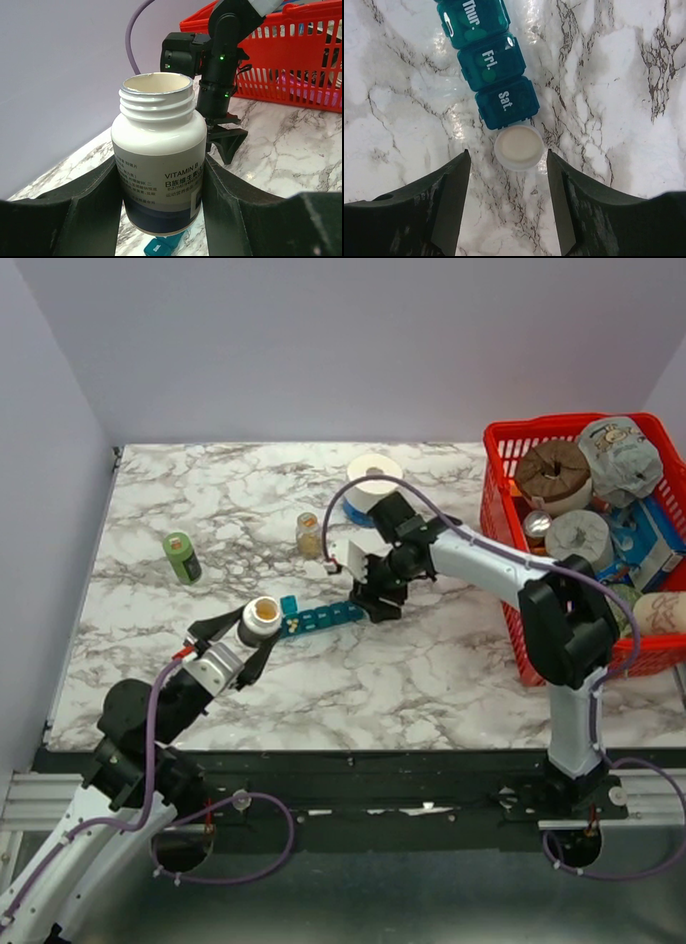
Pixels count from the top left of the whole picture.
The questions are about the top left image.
Planning a pinch grasp: is the white vitamin bottle at (161,144) narrower than the 20 mm finger gap? (Y/N)
N.

For this image, determine the depth of the white vitamin bottle at (161,144). [mm] A rough figure will do.
90

What is the longest dimension of the white vitamin bottle at (161,144)? [mm] A rough figure will do.
92

